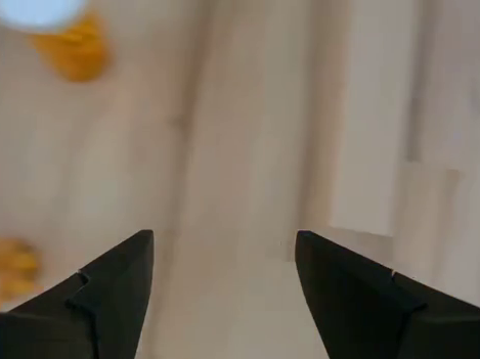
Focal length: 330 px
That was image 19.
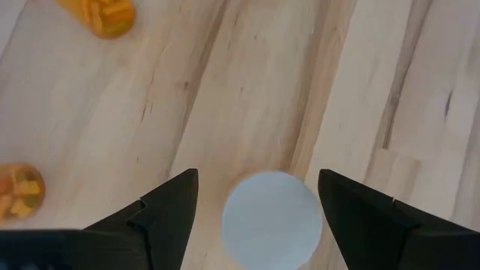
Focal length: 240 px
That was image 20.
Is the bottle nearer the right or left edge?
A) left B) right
A
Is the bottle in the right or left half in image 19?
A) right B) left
B
